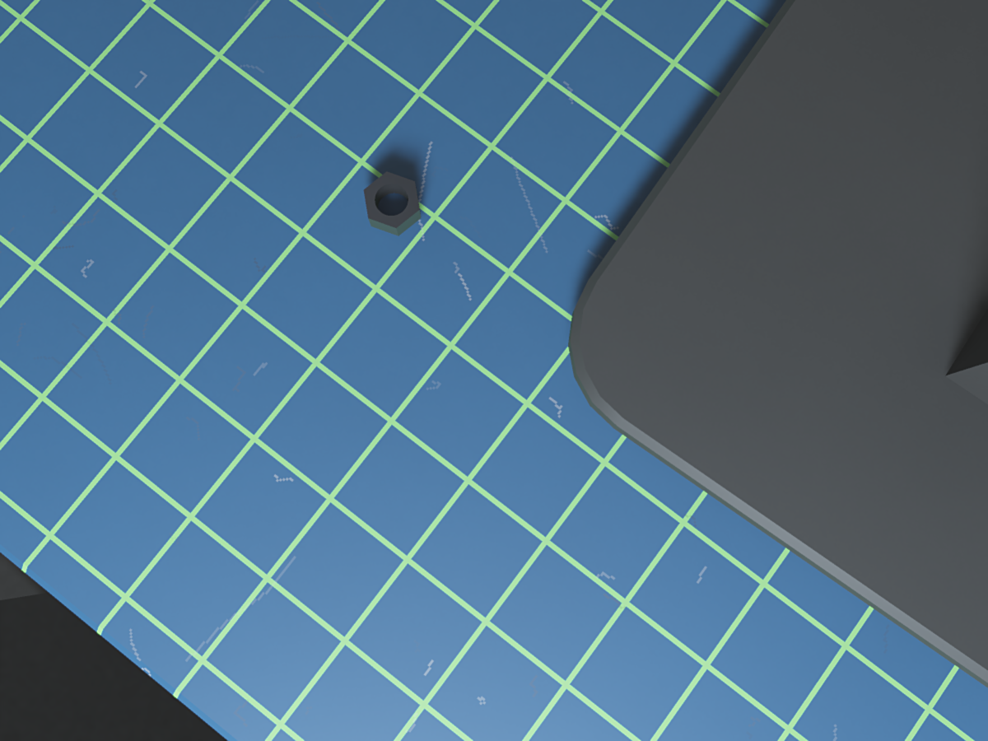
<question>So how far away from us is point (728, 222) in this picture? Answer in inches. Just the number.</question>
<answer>9</answer>
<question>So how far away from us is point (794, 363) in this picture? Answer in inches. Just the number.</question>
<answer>9</answer>
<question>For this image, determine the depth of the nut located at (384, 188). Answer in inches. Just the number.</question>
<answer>9</answer>
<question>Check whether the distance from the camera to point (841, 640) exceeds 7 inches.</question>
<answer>yes</answer>
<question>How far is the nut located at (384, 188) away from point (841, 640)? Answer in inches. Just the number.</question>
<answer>6</answer>
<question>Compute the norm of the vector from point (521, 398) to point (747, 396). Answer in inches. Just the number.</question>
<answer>2</answer>
